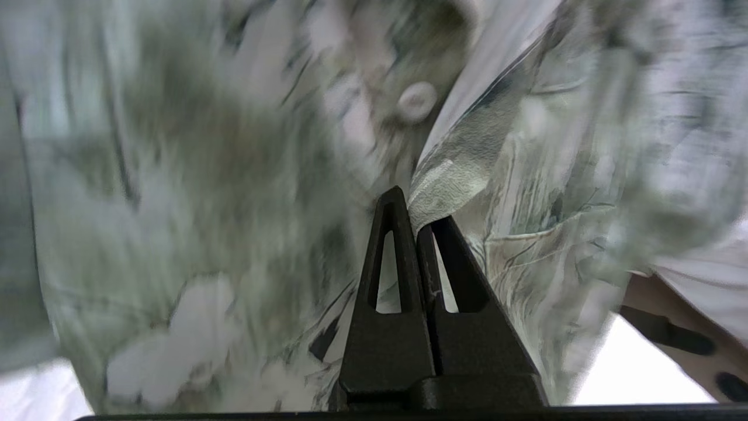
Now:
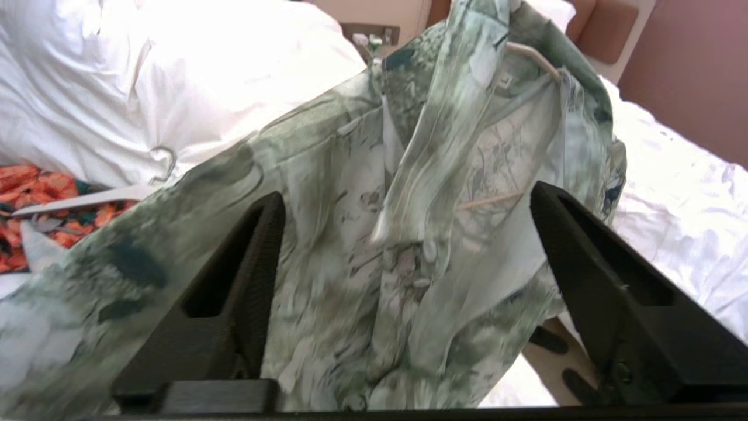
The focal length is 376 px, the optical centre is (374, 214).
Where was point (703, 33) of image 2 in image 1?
out of view
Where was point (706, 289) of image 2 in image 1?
out of view
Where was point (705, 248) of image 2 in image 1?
out of view
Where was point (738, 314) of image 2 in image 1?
out of view
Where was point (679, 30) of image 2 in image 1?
out of view
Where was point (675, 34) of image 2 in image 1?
out of view
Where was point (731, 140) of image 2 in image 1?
out of view
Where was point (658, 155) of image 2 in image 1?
out of view
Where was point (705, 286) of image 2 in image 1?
out of view
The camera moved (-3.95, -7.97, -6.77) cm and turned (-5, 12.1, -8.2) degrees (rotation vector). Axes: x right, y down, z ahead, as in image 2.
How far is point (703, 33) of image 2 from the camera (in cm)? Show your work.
Match in image 1: out of view, so can't triangulate
Depth by eye ≈ 181.9 cm
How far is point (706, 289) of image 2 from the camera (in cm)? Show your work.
Match in image 1: out of view, so can't triangulate
Depth by eye ≈ 88.3 cm
